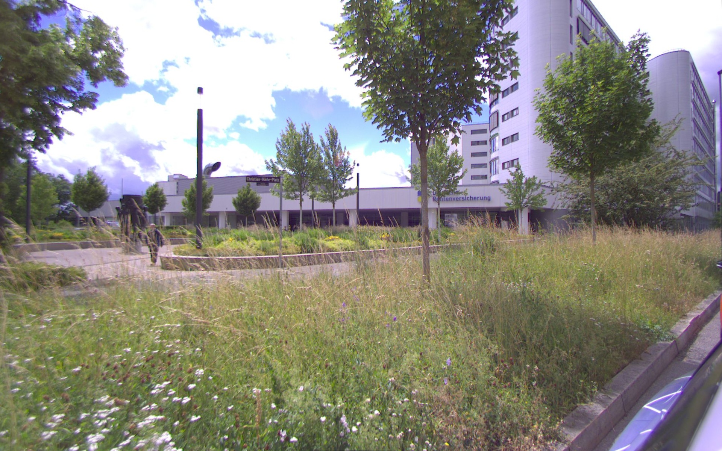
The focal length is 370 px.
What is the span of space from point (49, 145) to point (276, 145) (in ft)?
37.7

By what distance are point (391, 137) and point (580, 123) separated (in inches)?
326

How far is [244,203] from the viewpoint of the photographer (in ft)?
137

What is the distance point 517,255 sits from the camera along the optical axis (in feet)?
25.1

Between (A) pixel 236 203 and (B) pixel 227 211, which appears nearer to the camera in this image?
(A) pixel 236 203

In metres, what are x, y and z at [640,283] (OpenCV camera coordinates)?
(4.88, 1.03, 6.41)

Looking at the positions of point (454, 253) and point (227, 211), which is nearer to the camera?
point (454, 253)

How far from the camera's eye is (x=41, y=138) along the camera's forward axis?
1106cm

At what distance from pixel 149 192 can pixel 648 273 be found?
129ft

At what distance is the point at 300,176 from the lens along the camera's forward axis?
67.7ft

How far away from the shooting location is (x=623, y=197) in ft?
57.8

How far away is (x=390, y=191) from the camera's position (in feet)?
145

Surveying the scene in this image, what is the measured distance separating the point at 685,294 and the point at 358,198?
129 feet

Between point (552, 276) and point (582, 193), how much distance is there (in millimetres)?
15567

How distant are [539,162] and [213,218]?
46436mm

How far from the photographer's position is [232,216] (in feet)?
186

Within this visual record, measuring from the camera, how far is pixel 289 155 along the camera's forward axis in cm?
1989

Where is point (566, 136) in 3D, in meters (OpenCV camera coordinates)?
(6.40, -2.47, 11.32)

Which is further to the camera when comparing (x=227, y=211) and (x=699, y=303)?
(x=227, y=211)

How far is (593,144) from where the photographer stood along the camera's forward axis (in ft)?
35.3

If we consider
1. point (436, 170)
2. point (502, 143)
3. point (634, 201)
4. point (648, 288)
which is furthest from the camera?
point (502, 143)

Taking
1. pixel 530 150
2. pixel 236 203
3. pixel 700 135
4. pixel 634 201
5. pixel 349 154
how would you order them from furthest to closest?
1. pixel 700 135
2. pixel 530 150
3. pixel 236 203
4. pixel 349 154
5. pixel 634 201

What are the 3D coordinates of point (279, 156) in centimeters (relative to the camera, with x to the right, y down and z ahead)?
(-418, -342, 2045)
